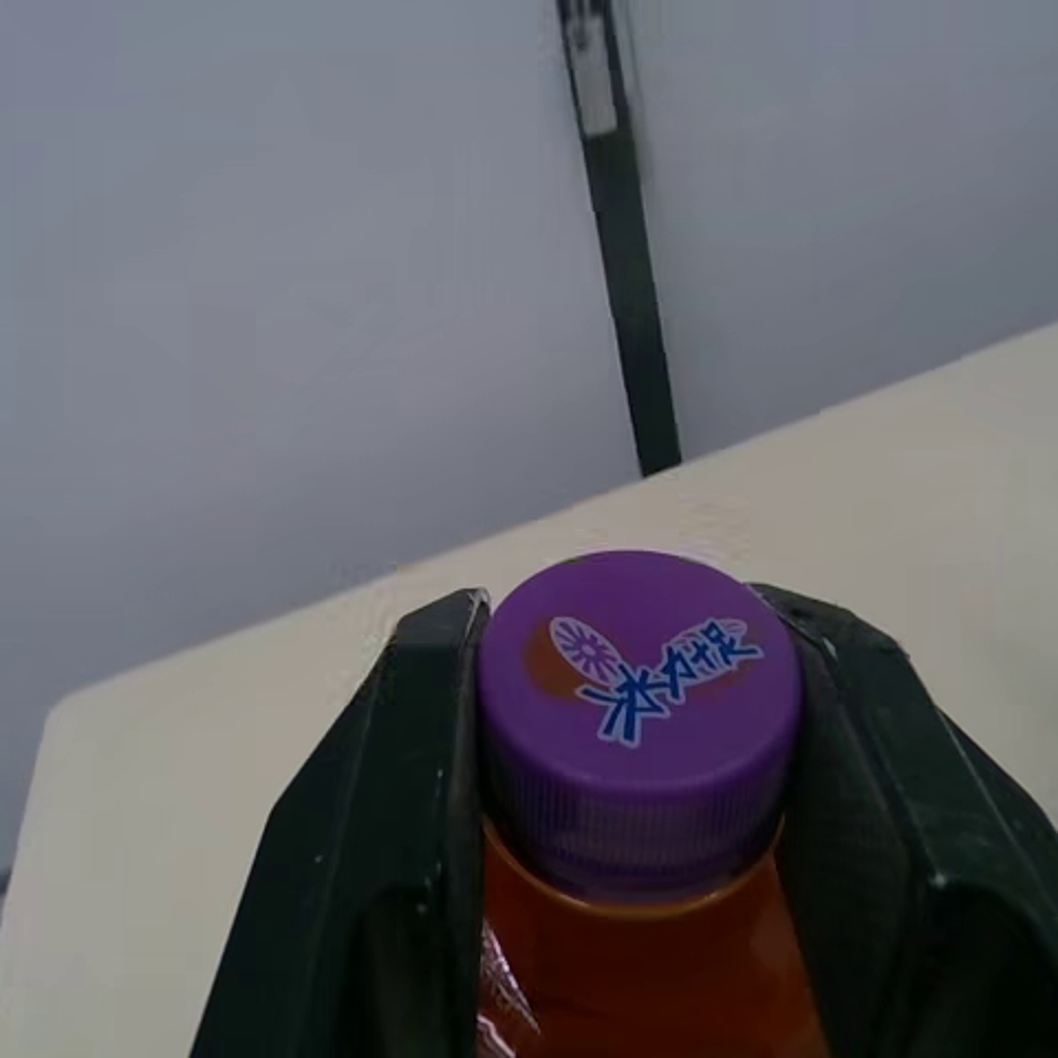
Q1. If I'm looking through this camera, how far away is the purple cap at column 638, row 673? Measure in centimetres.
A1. 7.6cm

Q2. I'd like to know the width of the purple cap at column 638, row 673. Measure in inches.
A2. 1.0in

